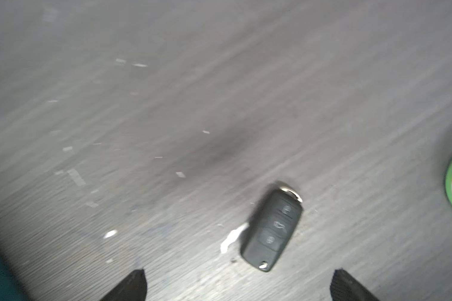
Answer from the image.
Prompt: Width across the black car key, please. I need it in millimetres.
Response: Just about 33 millimeters.

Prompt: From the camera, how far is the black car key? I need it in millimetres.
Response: 166 millimeters.

